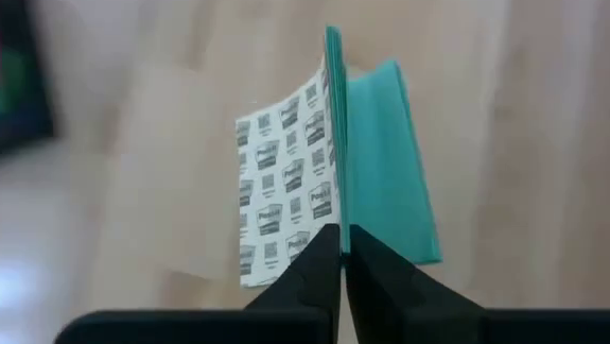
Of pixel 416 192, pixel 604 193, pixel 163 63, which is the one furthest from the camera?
pixel 163 63

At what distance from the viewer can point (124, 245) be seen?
0.22 m

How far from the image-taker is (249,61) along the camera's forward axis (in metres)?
0.22

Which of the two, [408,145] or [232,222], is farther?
[232,222]

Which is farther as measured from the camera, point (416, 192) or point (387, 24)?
point (387, 24)

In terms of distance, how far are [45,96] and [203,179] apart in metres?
0.13

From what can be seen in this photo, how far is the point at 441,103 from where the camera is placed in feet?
0.64

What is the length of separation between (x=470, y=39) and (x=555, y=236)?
117 millimetres

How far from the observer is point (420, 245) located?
107 millimetres

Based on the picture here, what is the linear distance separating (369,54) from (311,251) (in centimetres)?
15.6

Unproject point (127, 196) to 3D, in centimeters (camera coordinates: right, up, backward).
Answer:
(-11.7, -1.7, -22.7)

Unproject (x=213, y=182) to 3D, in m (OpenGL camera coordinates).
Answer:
(-0.057, -0.006, -0.217)

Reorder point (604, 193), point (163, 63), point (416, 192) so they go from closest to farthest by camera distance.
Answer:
point (416, 192) → point (604, 193) → point (163, 63)

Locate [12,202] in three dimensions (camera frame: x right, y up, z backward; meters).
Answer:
(-0.207, -0.021, -0.243)

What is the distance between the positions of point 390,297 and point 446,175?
0.14 m

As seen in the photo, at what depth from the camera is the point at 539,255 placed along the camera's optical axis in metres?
0.18

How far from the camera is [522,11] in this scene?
0.628 ft

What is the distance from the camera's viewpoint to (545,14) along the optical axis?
0.620ft

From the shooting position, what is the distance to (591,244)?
174mm

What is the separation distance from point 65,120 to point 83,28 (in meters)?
0.07

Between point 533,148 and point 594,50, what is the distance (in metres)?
0.06

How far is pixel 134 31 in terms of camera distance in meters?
0.24

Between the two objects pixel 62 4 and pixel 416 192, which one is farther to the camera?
pixel 62 4
